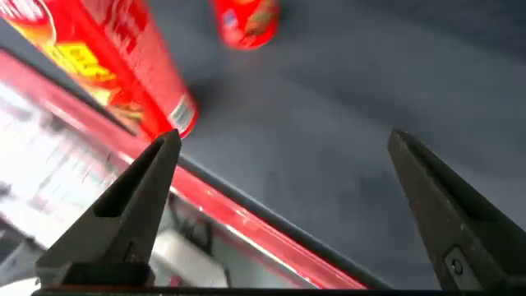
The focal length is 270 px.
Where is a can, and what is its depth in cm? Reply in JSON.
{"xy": [247, 16], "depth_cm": 26.9}
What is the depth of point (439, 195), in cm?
9.1
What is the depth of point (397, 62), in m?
0.297
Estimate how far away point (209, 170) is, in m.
0.251
